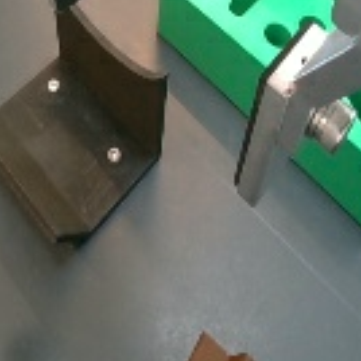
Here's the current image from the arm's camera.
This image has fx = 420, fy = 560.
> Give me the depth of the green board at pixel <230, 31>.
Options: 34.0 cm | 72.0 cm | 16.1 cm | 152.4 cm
34.0 cm
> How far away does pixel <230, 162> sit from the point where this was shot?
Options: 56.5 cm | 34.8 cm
34.8 cm
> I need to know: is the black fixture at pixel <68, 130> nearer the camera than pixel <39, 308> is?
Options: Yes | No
No
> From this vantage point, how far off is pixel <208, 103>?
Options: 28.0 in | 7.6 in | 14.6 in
14.6 in
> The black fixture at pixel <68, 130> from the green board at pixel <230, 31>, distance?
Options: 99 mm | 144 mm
144 mm
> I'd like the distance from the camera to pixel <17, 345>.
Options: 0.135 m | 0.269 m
0.269 m
